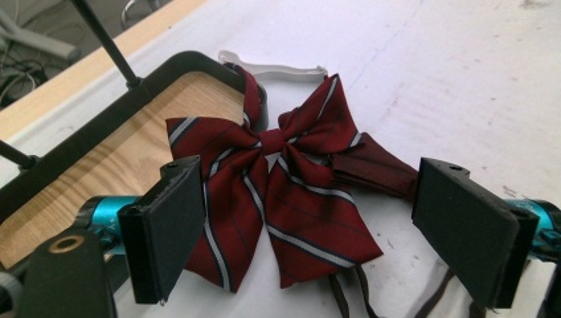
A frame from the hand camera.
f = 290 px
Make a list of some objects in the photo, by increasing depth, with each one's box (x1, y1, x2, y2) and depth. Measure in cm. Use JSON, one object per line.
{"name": "dark red striped bow tie", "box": [167, 68, 415, 292], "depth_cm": 19.1}
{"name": "wooden tray", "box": [0, 72, 243, 268], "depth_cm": 21.5}
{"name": "white plastic strip", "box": [218, 50, 328, 82], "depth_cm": 26.1}

